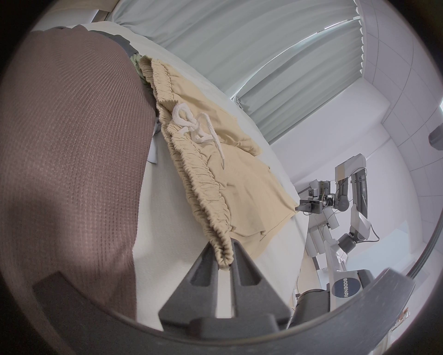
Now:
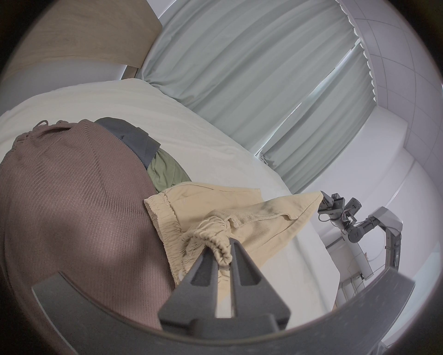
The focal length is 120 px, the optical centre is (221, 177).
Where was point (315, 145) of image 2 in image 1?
[292, 96]
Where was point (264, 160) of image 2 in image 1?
[239, 104]
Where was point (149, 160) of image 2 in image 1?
[131, 54]
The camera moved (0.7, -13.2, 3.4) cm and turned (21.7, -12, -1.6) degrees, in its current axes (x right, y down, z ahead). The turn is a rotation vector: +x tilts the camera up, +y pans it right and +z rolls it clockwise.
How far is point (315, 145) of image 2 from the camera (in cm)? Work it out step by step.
Same point in image 1: (292, 96)
Lens distortion: too large to triangulate
Depth by eye ≈ 141.6 cm
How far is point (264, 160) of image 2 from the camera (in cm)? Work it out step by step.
Same point in image 1: (239, 104)
Lens distortion: too large to triangulate
Depth by eye ≈ 147.9 cm
